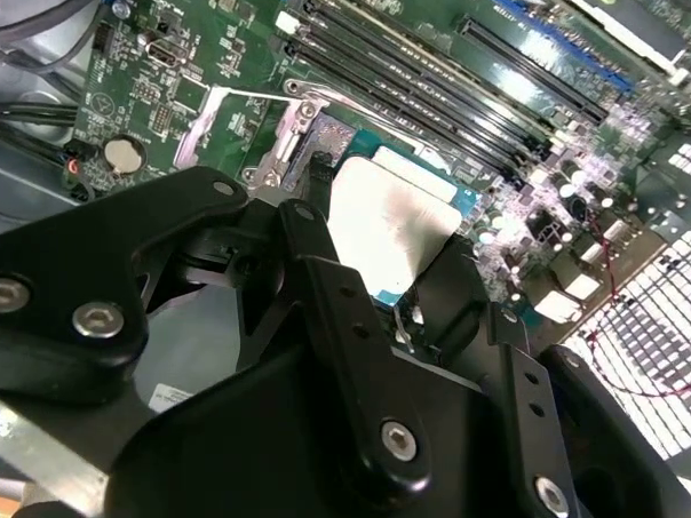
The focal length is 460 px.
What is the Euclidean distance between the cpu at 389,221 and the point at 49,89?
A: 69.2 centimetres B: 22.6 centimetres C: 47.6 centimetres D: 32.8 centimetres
B: 22.6 centimetres
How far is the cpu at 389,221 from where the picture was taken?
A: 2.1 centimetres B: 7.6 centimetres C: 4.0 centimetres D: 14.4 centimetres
D: 14.4 centimetres
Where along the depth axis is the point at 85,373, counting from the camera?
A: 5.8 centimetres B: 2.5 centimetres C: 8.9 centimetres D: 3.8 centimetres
A: 5.8 centimetres
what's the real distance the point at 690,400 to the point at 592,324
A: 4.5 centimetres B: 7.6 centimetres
B: 7.6 centimetres
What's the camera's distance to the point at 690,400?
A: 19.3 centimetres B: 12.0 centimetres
A: 19.3 centimetres
